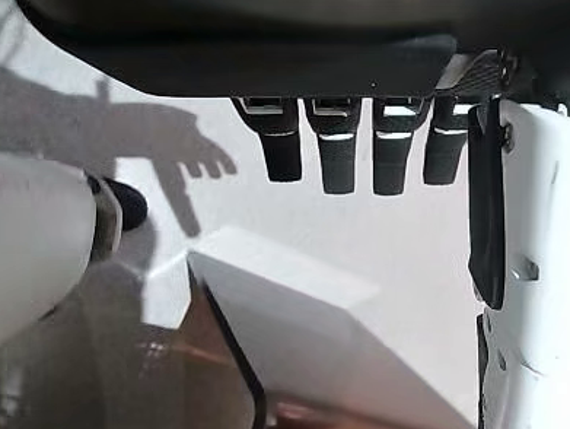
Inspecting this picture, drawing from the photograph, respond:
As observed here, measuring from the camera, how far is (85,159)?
62.8cm

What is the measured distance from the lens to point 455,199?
2.879 ft

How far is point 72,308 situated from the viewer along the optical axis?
62.0cm

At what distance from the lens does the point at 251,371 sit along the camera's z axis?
379 millimetres

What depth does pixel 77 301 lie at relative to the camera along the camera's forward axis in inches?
24.48

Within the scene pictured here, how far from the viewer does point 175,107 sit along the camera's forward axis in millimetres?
669
